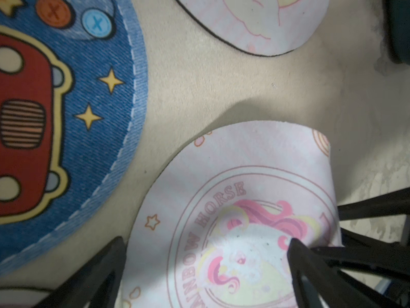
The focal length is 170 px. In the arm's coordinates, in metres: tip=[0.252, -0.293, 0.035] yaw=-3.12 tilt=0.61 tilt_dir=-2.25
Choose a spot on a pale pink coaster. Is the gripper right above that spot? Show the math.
Pale pink coaster: at (251, 21)
Going straight down, the gripper lands at: (198, 232)
Offset right in the image ≈ 0.038 m
Offset up in the image ≈ 0.134 m
Image right, in the arm's axes = (cos(yaw), sin(yaw)) = (cos(-3.12), sin(-3.12)) = (-1.000, -0.022)
Image up, in the arm's axes = (-sin(yaw), cos(yaw)) = (0.022, -1.000)
Move = offset right · image right + offset up · image up = 0.038 · (-1.000, -0.022) + 0.134 · (0.022, -1.000) = (-0.035, -0.135) m
Target = tip + move = (0.252, -0.293) + (-0.035, -0.135) = (0.217, -0.428) m
Length of the move = √((-0.035)² + (-0.135)²) = 0.139 m
Lined up (within 0.02 m)? 0.139 ≥ 0.02, so no
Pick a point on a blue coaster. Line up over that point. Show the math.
Blue coaster: at (52, 106)
Going straight down, the gripper lands at: (198, 232)
Offset right in the image ≈ -0.073 m
Offset up in the image ≈ 0.070 m
Image right, in the arm's axes = (cos(yaw), sin(yaw)) = (cos(-3.12), sin(-3.12)) = (-1.000, -0.022)
Image up, in the arm's axes = (-sin(yaw), cos(yaw)) = (0.022, -1.000)
Move = offset right · image right + offset up · image up = -0.073 · (-1.000, -0.022) + 0.070 · (0.022, -1.000) = (0.075, -0.068) m
Target = tip + move = (0.252, -0.293) + (0.075, -0.068) = (0.327, -0.361) m
Length of the move = √(0.075² + (-0.068)²) = 0.101 m
Lined up before moving (within 0.02 m)? 0.101 ≥ 0.02, so no
